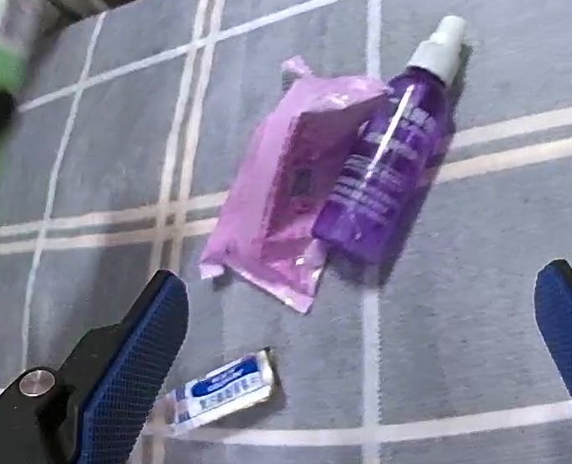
viewer distance to the spot at pixel [357, 253] - 0.215 m
the spot at pixel [57, 379] depth - 0.081 m
3D dist the spot at pixel [57, 379] to the spot at pixel [125, 139] - 0.279 m
the spot at pixel [125, 139] depth (from camera) - 0.337 m
